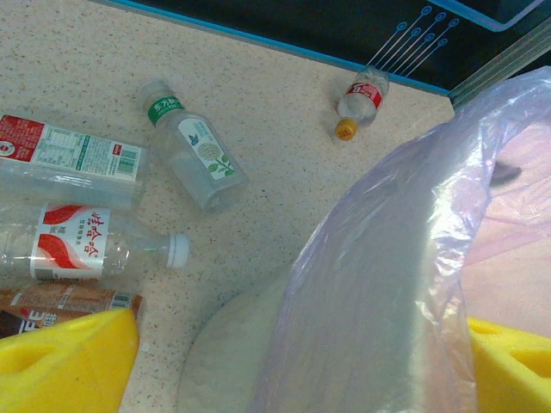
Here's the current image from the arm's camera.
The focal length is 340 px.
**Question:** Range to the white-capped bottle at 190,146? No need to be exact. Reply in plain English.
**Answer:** In camera coordinates, the white-capped bottle at 190,146 has a depth of 34 centimetres.

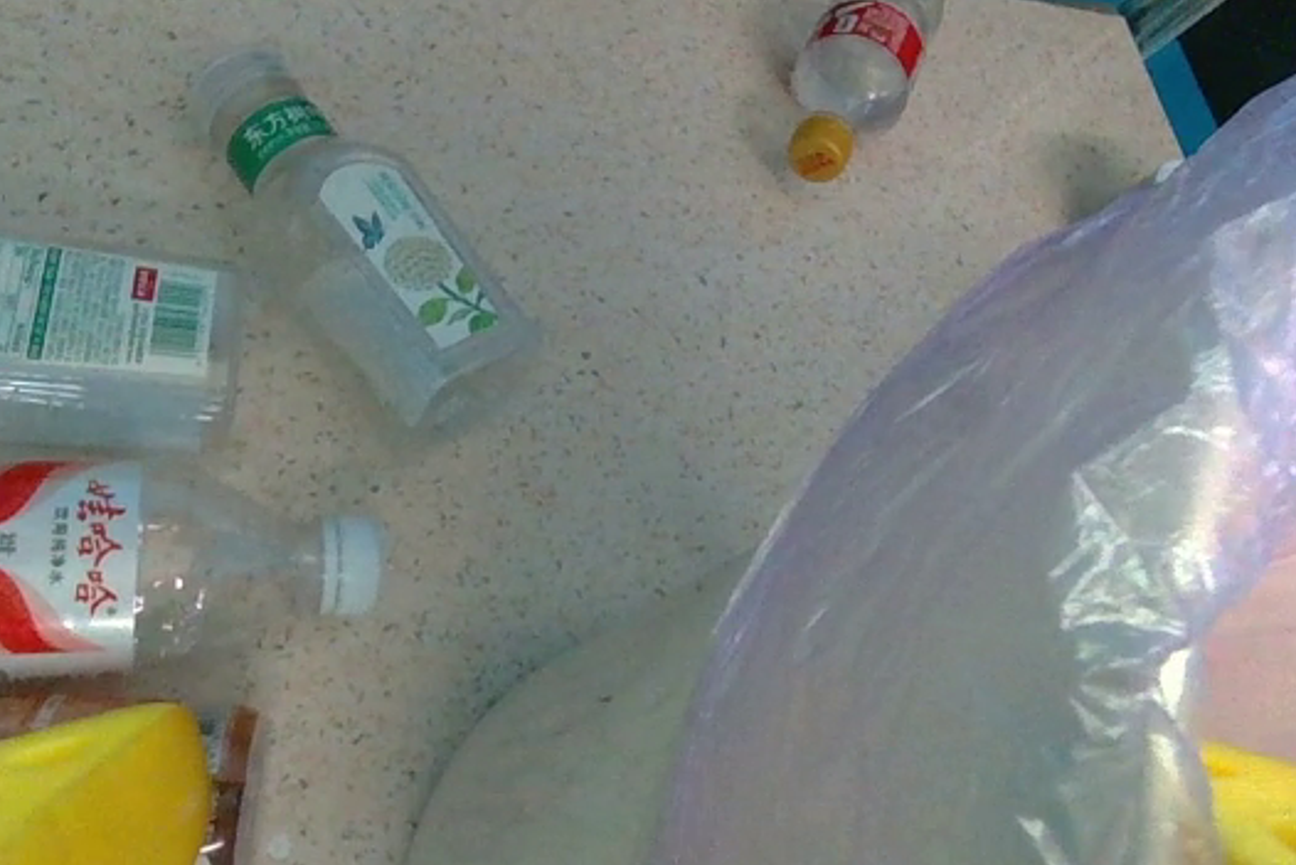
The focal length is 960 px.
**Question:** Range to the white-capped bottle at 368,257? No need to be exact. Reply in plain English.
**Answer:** In camera coordinates, the white-capped bottle at 368,257 has a depth of 32 centimetres.

